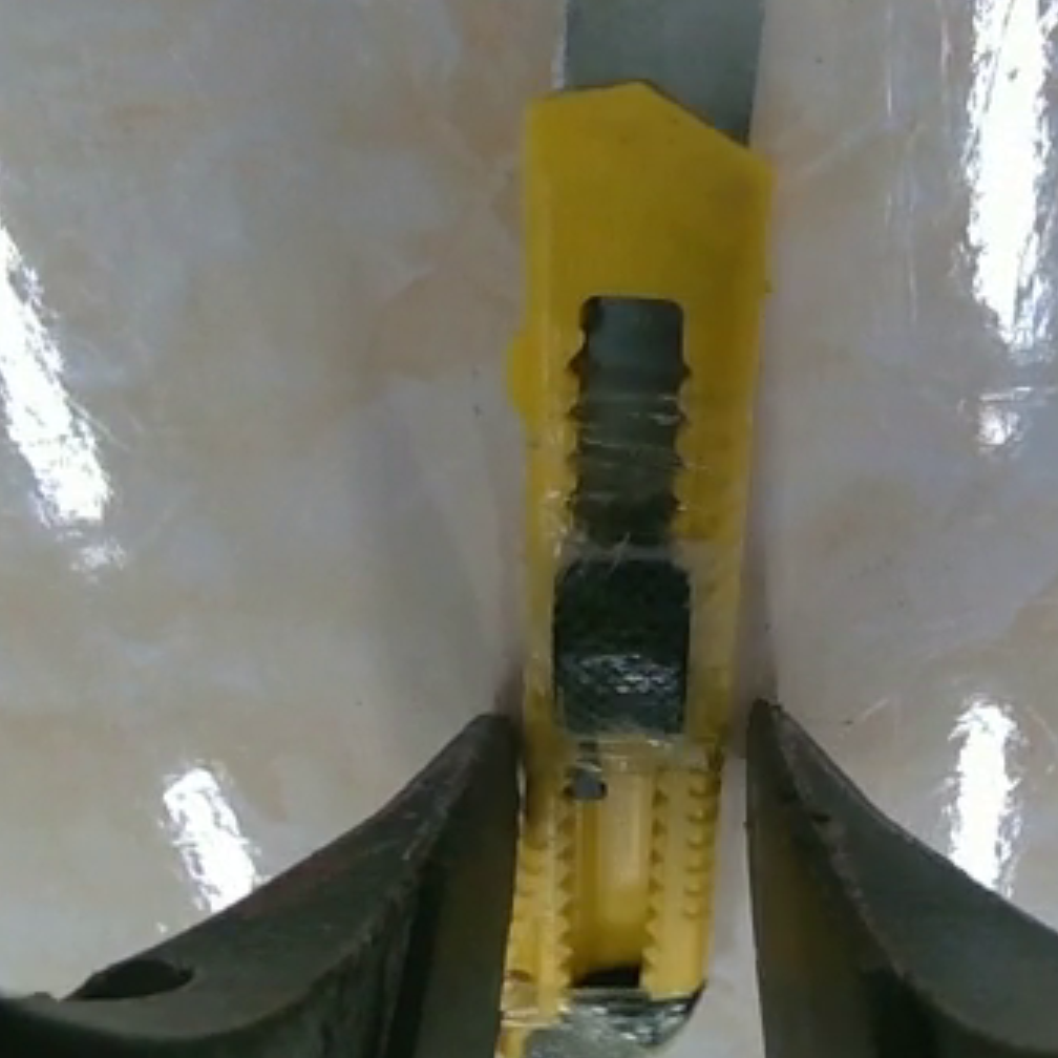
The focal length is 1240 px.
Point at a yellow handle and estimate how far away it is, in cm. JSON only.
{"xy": [647, 209], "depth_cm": 10.9}
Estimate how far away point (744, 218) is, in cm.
11.0
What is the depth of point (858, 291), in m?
0.123
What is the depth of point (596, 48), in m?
0.106
